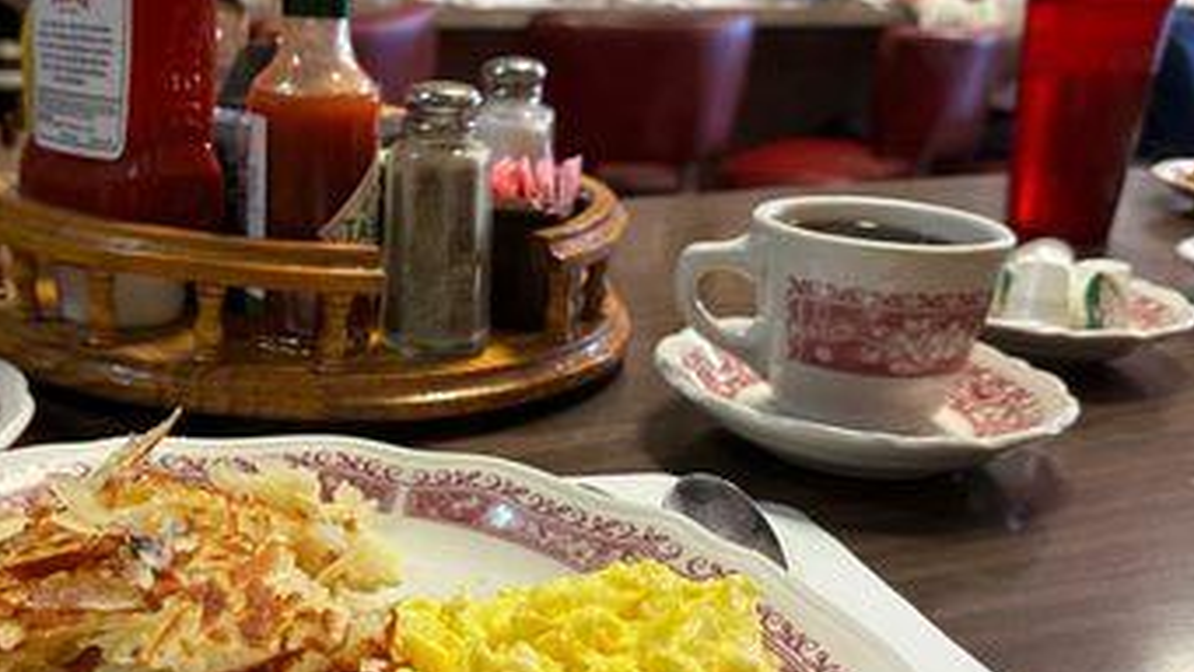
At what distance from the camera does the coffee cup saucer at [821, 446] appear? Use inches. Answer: 23.4 inches
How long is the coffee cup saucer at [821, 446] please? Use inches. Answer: 5.1 inches
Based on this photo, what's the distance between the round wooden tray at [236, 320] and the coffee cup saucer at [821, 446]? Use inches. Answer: 8.1 inches
